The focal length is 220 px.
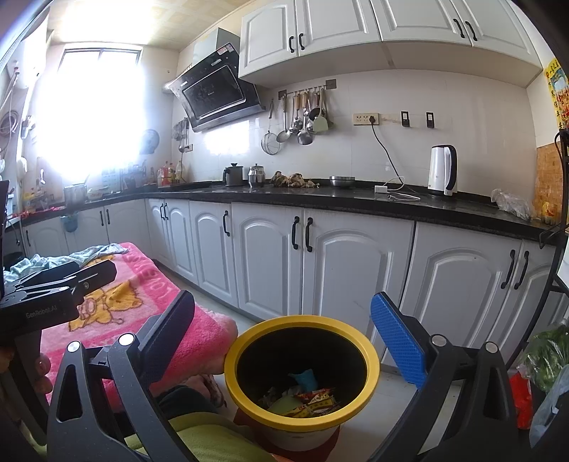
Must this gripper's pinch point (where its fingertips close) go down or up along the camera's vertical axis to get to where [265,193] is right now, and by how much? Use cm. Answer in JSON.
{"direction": "up", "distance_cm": 19.5}

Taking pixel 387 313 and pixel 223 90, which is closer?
pixel 387 313

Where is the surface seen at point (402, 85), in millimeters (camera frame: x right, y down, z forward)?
(666, -829, 873)

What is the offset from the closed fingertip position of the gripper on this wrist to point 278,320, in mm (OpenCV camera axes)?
(-11, 153, 324)

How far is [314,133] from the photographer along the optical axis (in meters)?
1.26

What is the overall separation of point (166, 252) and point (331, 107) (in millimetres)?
1640

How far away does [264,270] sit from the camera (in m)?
0.98

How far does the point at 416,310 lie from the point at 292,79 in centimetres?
145.9

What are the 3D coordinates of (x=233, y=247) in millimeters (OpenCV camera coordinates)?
(-247, 71, 1074)

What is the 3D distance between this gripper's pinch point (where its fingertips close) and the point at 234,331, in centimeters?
30.4

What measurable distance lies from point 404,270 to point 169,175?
223.5 centimetres

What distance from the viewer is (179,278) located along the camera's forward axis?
64.61 inches

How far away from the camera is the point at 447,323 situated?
0.54m

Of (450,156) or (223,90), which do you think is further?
(223,90)

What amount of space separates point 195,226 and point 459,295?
4.408ft

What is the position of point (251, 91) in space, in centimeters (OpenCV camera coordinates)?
(-22.3, -100.7, 129.3)

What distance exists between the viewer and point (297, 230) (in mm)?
824

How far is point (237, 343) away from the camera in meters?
0.38

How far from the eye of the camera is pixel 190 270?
1423 mm

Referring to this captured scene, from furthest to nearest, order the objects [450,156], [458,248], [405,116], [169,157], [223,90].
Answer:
[169,157], [223,90], [405,116], [450,156], [458,248]

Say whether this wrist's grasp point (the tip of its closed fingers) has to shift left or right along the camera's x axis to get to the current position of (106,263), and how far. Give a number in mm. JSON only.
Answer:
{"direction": "left", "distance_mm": 146}

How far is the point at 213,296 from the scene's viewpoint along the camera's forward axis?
1.34m

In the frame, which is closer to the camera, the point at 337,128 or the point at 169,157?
the point at 337,128

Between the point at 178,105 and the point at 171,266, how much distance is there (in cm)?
193.2

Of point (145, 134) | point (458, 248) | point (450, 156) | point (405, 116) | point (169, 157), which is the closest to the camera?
point (458, 248)

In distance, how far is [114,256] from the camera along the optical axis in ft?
2.09

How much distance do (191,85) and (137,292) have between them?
179.5 cm
